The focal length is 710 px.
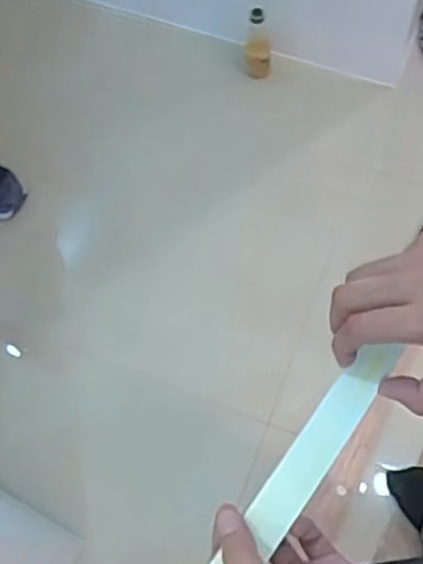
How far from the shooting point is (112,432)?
1375 millimetres

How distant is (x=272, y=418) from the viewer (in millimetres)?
1365

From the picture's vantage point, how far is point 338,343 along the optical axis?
1.388 feet

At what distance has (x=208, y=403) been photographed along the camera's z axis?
1379mm

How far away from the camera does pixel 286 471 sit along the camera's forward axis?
1.415ft

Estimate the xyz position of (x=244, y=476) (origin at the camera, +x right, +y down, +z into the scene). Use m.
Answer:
(0.066, 0.369, 1.370)

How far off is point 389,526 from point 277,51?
1.084m

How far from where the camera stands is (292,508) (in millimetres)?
422

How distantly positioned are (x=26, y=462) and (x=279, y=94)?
1.025 meters

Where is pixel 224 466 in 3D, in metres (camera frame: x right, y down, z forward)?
(0.028, 0.349, 1.370)

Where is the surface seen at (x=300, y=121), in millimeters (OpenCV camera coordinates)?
(225, -401, 1756)

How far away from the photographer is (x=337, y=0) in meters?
1.601

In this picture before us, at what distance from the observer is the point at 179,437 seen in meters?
1.378

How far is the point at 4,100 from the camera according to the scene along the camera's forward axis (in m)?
1.855
